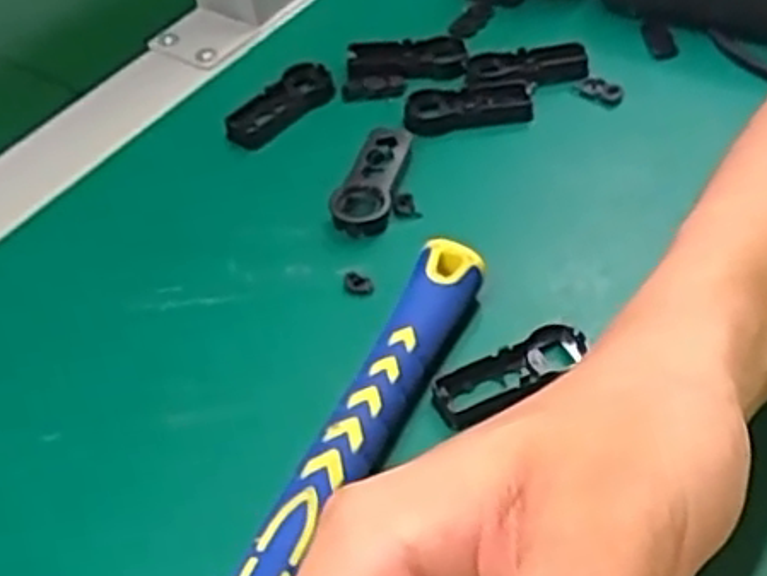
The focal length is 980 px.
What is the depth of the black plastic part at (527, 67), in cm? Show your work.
Edges: (465, 74), (589, 60)
Real size: about 5.5 cm
Size in pixels = sqrt((589 - 465)^2 + (74 - 60)^2) = 125 px
Depth = focal length * real size / size in pixels = 980 * 5.5 / 125 = 43.1 cm
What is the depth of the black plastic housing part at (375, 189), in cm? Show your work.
Edges: (407, 131), (344, 233)
Real size: about 4.7 cm
Size in pixels = sqrt((407 - 344)^2 + (233 - 131)^2) = 120 px
Depth = focal length * real size / size in pixels = 980 * 4.7 / 120 = 38.4 cm
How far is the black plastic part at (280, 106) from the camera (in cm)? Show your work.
Edges: (228, 140), (329, 70)
Real size: about 5.3 cm
Size in pixels = sqrt((329 - 228)^2 + (140 - 70)^2) = 123 px
Depth = focal length * real size / size in pixels = 980 * 5.3 / 123 = 42.2 cm
